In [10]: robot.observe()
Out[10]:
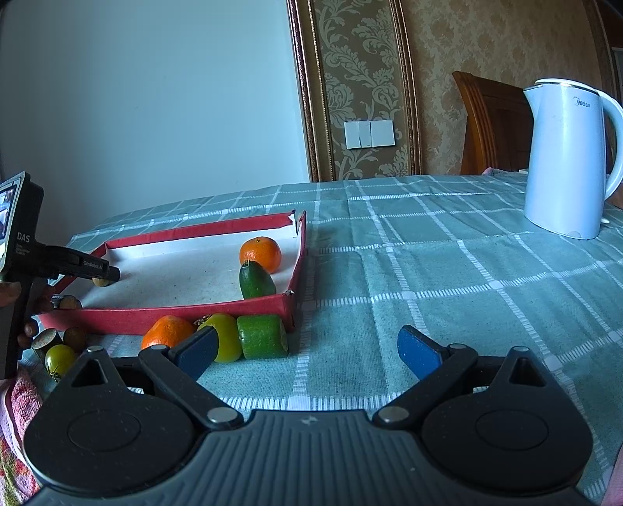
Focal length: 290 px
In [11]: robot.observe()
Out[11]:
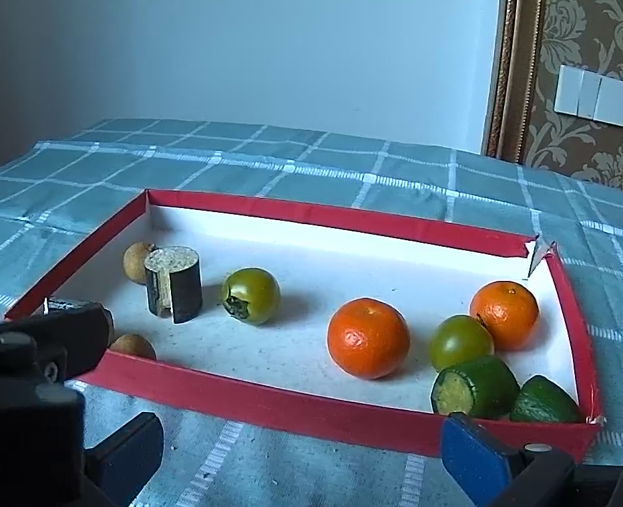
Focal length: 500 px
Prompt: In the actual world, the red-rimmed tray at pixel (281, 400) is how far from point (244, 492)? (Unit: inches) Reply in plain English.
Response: Just about 1.7 inches.

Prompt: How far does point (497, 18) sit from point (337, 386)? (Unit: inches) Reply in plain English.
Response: approx 29.8 inches

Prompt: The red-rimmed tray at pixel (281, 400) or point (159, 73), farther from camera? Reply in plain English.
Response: Point (159, 73) is deeper.

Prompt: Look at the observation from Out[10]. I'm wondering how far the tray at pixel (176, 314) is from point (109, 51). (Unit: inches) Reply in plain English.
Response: Just about 41.8 inches.

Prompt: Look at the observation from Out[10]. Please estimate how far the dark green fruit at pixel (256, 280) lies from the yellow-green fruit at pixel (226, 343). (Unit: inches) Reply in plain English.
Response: Somewhere around 2.9 inches.

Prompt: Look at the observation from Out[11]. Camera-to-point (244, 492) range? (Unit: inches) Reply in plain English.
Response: About 7.8 inches from the camera.

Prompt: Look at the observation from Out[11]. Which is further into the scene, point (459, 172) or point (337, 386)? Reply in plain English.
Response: That would be point (459, 172).

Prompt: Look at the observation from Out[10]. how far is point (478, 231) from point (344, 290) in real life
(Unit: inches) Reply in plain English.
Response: Estimated: 8.7 inches.

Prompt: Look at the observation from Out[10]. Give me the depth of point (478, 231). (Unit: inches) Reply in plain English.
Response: I'd say 13.6 inches.

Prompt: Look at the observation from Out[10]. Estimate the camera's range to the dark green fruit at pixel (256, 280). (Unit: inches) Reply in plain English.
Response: Around 9.9 inches.

